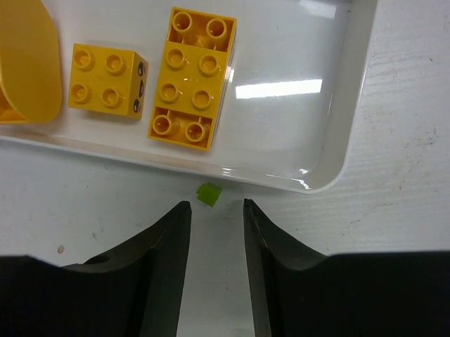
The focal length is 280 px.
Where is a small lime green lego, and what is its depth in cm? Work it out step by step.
Pixel: (208, 192)
Endpoints: (198, 188), (218, 198)
Span in the image = sqrt((218 - 198)^2 + (198 - 188)^2) = 22 px
True span ≈ 1.3 cm
Depth = focal length * true span / span in the image = 280 * 1.3 / 22 = 16.5 cm
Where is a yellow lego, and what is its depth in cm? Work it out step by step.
Pixel: (194, 73)
Endpoints: (159, 72), (224, 85)
Span in the image = sqrt((224 - 159)^2 + (85 - 72)^2) = 66 px
True span ≈ 3.1 cm
Depth = focal length * true span / span in the image = 280 * 3.1 / 66 = 13.2 cm
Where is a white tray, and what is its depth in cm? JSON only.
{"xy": [302, 50], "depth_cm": 14.6}
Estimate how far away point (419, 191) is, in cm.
14.9
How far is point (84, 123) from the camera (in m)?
0.16
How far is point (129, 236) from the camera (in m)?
0.17
